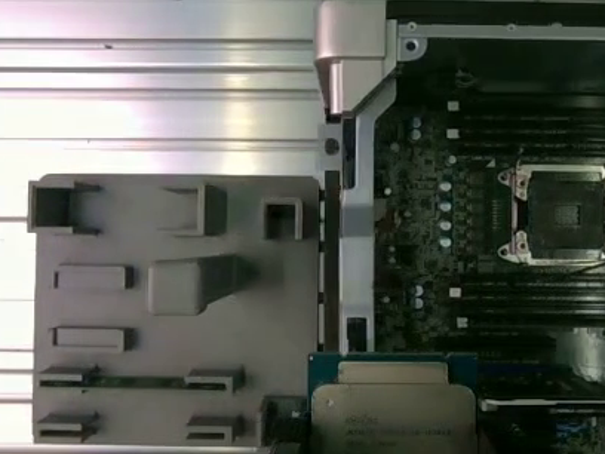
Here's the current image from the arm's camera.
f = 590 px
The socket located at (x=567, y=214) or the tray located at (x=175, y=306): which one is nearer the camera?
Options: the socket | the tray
the tray
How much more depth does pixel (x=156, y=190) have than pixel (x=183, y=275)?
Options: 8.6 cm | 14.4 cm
14.4 cm
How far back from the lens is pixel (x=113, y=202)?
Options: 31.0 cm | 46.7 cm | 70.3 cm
46.7 cm
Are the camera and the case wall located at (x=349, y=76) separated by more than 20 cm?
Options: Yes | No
Yes
